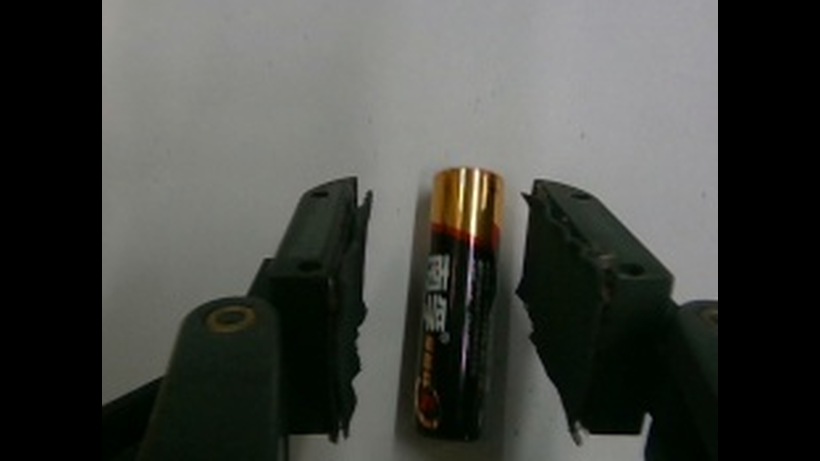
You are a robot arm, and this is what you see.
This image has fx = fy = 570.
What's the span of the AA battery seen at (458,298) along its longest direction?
0.050 m

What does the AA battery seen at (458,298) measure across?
0.013 m

